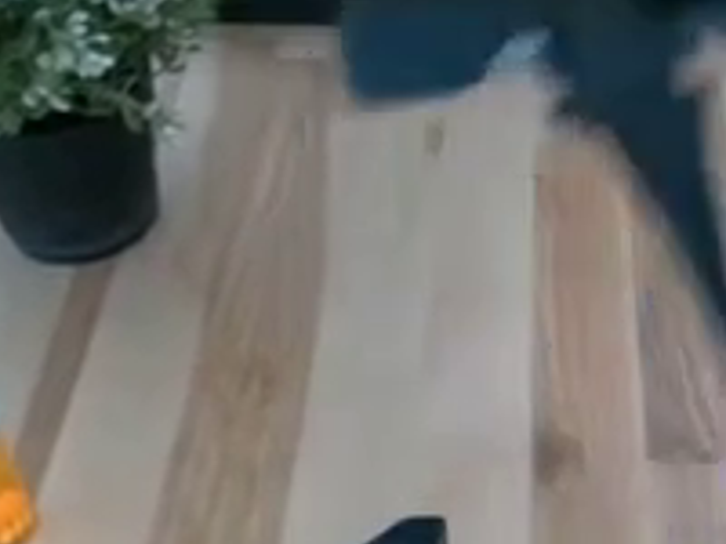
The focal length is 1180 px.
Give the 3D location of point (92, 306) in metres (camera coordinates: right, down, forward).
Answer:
(-0.109, 0.016, 0.513)

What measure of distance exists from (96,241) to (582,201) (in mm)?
213

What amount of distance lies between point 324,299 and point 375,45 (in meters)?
0.274

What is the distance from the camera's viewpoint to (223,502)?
43.3 cm

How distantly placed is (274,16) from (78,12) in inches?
10.30

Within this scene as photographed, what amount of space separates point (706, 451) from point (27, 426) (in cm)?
25.8

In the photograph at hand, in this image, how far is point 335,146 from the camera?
0.579 m

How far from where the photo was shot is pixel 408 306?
1.632ft

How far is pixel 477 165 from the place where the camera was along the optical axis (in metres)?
0.562

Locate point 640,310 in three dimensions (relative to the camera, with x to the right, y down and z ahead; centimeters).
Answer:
(11.7, 1.6, 48.4)

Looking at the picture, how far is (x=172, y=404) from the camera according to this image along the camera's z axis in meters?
0.470

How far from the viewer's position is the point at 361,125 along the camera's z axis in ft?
1.942

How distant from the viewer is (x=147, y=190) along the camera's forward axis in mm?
531

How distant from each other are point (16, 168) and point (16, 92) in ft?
0.262

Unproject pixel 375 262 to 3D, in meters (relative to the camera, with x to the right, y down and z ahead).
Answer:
(0.008, -0.003, 0.520)

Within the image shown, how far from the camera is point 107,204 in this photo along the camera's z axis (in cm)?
51.5

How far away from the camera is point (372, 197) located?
0.550m
